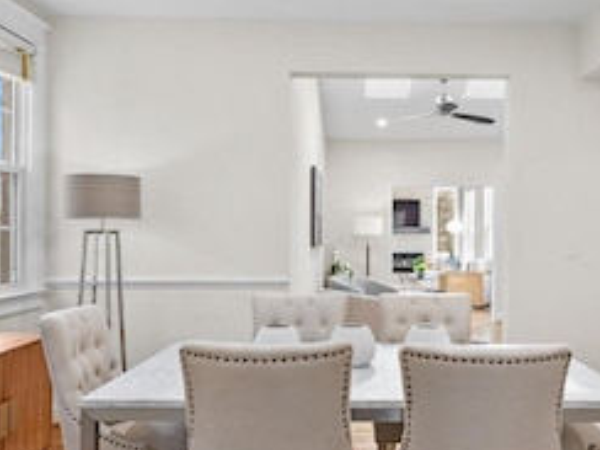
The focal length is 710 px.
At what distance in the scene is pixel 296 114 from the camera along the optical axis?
6183 mm

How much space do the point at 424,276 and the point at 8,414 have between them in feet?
26.4

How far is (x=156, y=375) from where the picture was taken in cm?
253

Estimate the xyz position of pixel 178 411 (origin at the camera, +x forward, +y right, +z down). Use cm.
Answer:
(213, -35, 55)

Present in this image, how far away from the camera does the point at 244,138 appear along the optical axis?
182 inches

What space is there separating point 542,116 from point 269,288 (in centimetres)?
210

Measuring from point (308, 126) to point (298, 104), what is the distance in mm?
794

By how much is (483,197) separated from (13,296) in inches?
335

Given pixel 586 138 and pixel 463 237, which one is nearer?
pixel 586 138

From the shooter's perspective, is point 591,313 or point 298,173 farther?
point 298,173

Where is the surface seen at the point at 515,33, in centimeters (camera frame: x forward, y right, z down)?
(451, 143, -126)

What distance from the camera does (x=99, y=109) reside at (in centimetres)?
468

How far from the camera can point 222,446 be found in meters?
1.97

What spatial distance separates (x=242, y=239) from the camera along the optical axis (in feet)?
15.1

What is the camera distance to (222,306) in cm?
461

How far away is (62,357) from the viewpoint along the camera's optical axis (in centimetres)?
254

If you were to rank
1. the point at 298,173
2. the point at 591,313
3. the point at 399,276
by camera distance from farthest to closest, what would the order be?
the point at 399,276 > the point at 298,173 > the point at 591,313

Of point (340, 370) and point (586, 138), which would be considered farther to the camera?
point (586, 138)

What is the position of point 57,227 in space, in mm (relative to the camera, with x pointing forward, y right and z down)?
(4697, -1517, 15)

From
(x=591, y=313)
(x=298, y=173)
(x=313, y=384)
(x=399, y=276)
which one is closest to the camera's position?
(x=313, y=384)

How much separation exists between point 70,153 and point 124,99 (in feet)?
1.60

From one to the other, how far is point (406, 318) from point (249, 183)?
66.0 inches

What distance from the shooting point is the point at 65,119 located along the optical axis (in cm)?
469
